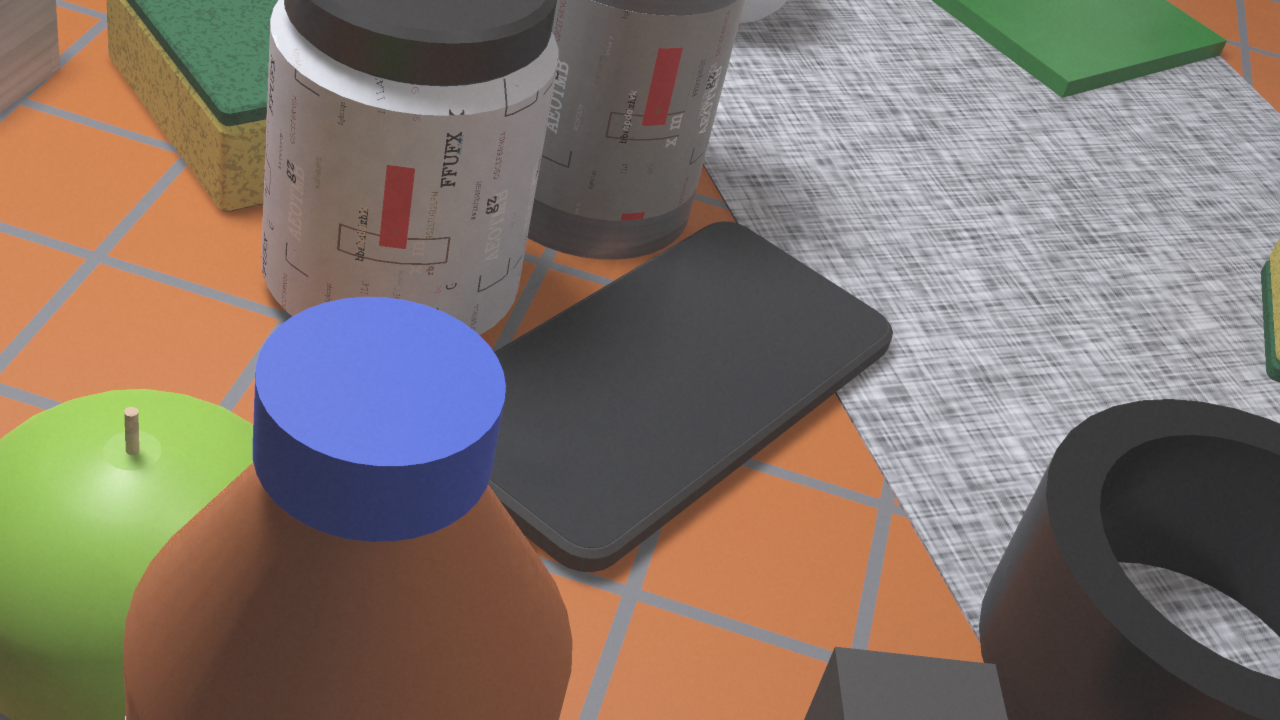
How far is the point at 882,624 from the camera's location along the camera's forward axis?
15.51 inches

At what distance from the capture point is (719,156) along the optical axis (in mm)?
536

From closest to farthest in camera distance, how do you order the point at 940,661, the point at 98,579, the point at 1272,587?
the point at 98,579 → the point at 940,661 → the point at 1272,587

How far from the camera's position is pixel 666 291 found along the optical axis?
0.46 meters

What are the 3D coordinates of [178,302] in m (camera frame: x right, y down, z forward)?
(-0.126, -0.016, 0.434)

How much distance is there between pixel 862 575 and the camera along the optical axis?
1.329 feet

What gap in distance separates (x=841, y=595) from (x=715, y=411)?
0.201 feet

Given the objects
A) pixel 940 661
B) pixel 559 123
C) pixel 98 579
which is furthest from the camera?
pixel 559 123

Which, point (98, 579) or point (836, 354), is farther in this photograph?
point (836, 354)

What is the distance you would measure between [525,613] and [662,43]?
0.828 feet

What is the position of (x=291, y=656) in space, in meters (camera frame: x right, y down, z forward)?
(-0.043, 0.037, 0.197)

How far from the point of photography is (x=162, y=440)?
0.30 meters

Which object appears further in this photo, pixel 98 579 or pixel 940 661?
pixel 940 661

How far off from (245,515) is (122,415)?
4.66 inches

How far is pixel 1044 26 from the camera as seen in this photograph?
25.08 inches

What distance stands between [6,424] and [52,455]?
0.10 metres

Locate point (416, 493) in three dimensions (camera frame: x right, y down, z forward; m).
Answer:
(-0.026, 0.016, 0.186)

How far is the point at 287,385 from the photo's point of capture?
7.42 inches

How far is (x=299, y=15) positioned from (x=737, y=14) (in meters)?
0.13

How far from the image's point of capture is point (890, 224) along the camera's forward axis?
52.4cm

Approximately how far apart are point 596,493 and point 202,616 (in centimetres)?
19.9

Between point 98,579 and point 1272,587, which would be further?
point 1272,587

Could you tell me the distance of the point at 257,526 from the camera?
0.20 metres
